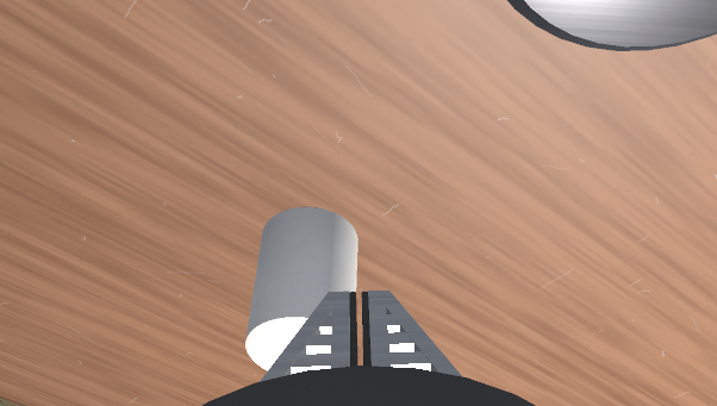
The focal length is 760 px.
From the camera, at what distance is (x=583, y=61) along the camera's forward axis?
0.748ft

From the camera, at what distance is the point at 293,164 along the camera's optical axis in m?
0.262

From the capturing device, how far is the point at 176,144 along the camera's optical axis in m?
0.257

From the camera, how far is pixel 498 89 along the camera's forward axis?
237 mm

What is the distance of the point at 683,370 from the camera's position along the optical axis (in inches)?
13.75

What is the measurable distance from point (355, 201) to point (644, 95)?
0.103 meters

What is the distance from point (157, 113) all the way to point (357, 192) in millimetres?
74

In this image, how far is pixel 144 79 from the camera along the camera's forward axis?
0.777ft

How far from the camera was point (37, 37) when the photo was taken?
227mm

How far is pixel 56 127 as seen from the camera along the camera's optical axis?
0.828 feet

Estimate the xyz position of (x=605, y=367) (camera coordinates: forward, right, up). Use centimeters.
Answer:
(34.9, 11.3, -7.5)

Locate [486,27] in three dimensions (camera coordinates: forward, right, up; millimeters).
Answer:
(220, 37, 51)

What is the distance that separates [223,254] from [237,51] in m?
0.097
